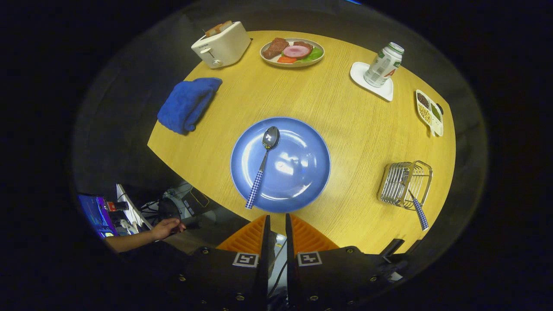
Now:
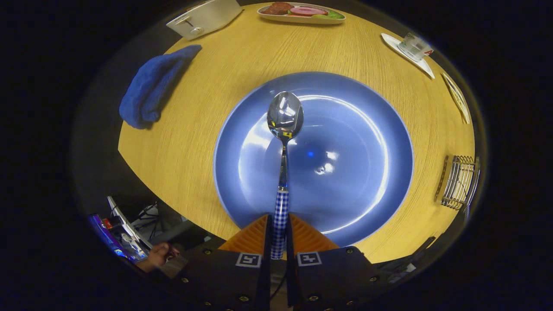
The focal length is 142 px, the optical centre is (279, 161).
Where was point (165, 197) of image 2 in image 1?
[191, 179]
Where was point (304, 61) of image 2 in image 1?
[282, 105]
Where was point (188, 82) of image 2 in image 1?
[215, 110]
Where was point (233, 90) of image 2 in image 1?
[242, 121]
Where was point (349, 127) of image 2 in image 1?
[297, 143]
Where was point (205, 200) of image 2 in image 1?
[220, 179]
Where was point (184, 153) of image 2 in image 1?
[211, 152]
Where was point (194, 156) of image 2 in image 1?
[217, 154]
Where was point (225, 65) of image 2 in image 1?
[238, 102]
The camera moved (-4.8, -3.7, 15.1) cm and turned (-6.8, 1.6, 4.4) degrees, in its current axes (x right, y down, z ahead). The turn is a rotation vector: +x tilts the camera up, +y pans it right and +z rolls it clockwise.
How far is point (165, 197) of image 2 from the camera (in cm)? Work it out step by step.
Same point in image 1: (191, 179)
Lens distortion: too large to triangulate
Depth by eye: about 18.2 cm
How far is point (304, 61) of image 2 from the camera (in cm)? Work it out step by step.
Same point in image 1: (282, 105)
Lens distortion: too large to triangulate
Depth by eye: about 13.8 cm
